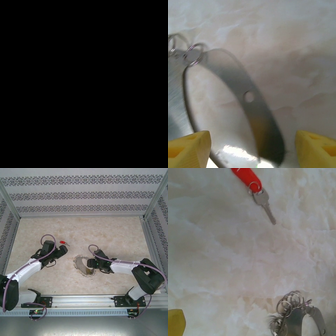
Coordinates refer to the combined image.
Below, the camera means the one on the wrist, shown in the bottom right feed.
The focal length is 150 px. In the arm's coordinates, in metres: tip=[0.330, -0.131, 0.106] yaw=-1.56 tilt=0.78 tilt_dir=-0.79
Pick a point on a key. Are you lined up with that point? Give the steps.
Key: at (261, 198)
Spot straight below the gripper: (212, 296)
Error right in the image ~ 0.062 m
Error up in the image ~ 0.127 m
Image right, in the arm's axes = (cos(yaw), sin(yaw)) = (cos(-1.56), sin(-1.56)) = (0.011, -1.000)
Image up, in the arm's axes = (-sin(yaw), cos(yaw)) = (1.000, 0.011)
Move = error right * image right + error up * image up = 0.062 * (0.011, -1.000) + 0.127 * (1.000, 0.011) = (0.128, -0.061) m
New position = tip + move = (0.330, -0.131) + (0.128, -0.061) = (0.458, -0.192) m
Length of the move = sqrt(0.128**2 + (-0.061)**2) = 0.142 m
Lined up (within 0.02 m)? 0.142 >= 0.02, so no
